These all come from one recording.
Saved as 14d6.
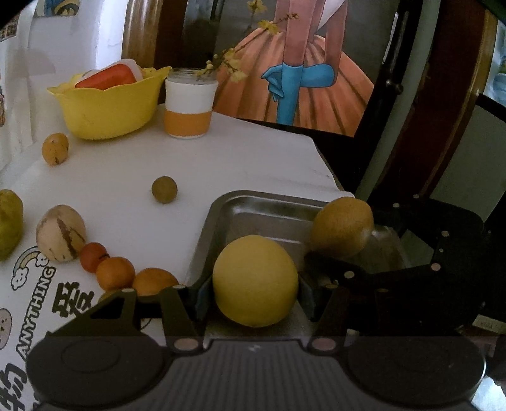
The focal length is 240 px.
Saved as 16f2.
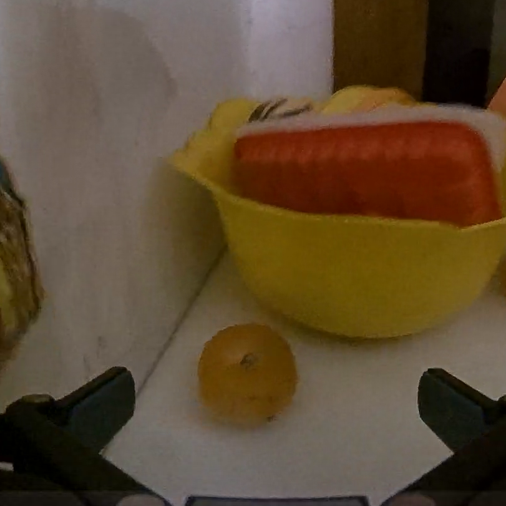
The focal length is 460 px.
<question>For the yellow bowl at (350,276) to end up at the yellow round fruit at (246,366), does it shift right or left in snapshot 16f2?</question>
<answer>left</answer>
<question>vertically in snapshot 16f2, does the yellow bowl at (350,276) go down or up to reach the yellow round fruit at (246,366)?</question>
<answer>down</answer>
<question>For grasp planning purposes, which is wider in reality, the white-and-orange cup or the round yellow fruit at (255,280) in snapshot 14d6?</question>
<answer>the white-and-orange cup</answer>
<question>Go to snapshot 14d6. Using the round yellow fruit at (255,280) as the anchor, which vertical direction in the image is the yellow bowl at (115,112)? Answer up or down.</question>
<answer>up</answer>
